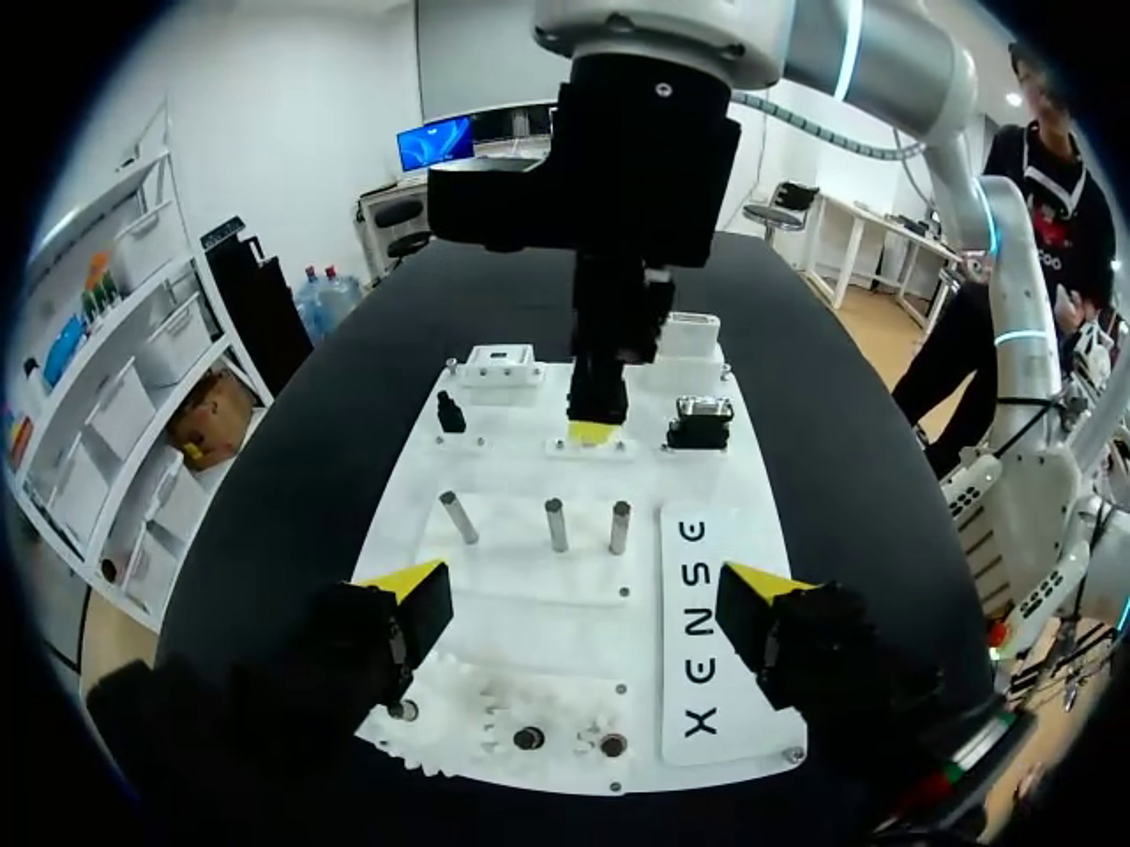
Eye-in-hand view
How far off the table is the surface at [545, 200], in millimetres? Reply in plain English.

It's 169 millimetres up.

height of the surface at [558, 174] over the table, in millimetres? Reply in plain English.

Its height is 178 millimetres.

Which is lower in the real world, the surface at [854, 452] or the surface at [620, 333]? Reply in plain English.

The surface at [854, 452] is lower.

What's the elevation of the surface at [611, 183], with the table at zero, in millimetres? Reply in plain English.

Its height is 174 millimetres.

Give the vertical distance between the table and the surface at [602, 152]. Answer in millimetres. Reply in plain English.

Its height is 185 millimetres.

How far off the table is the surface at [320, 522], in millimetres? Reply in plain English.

Its height is 0 millimetres.

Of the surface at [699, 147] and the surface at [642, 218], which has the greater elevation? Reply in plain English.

It's the surface at [699, 147].

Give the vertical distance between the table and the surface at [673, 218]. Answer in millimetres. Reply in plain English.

It's 163 millimetres up.

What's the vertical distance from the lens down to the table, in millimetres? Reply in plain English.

The camera is at 190 millimetres.

